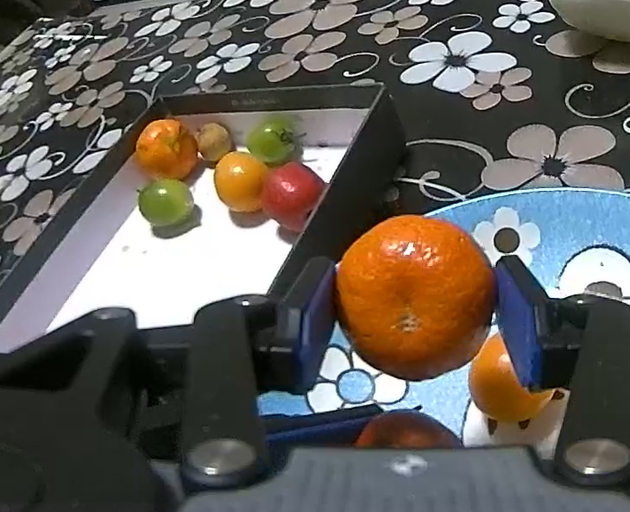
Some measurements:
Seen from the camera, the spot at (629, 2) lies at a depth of 302 mm.
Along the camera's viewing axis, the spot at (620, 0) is 304 mm out.
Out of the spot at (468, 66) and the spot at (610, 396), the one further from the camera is the spot at (468, 66).
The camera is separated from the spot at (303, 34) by 506 mm.
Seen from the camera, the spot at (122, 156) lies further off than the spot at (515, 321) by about 283 mm.
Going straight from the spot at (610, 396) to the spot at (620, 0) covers 312 mm.
